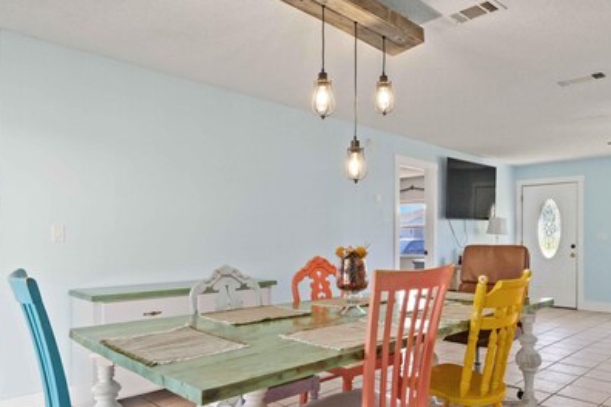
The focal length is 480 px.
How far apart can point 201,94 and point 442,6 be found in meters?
2.07

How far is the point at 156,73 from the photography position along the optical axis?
12.1 feet

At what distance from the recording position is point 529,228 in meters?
7.70

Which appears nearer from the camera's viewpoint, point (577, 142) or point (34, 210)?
point (34, 210)

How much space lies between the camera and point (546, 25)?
275cm

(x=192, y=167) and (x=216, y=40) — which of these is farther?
(x=192, y=167)

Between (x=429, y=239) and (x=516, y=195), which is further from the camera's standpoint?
(x=516, y=195)

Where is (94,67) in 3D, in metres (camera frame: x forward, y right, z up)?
(3.39, -1.41, 0.90)

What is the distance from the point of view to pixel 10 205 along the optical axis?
2974 mm

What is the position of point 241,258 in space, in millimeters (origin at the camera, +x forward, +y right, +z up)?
(4105, -546, -481)

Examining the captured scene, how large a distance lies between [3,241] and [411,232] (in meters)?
6.43

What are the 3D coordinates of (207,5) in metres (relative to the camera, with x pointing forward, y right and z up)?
(2.62, -0.50, 1.02)

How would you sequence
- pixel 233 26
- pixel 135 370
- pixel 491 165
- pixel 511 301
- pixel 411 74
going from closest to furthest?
pixel 135 370, pixel 511 301, pixel 233 26, pixel 411 74, pixel 491 165

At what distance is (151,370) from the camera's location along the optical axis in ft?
4.60

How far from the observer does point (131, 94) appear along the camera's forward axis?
140 inches

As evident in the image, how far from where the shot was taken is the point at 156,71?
12.1ft

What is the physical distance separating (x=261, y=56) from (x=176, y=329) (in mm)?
2030

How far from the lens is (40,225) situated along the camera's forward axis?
309 centimetres

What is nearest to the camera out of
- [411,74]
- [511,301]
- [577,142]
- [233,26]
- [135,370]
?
[135,370]

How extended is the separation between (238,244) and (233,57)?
1.52m

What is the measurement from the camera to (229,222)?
13.3 feet

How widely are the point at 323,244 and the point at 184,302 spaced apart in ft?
6.03

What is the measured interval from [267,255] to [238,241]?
13.5 inches
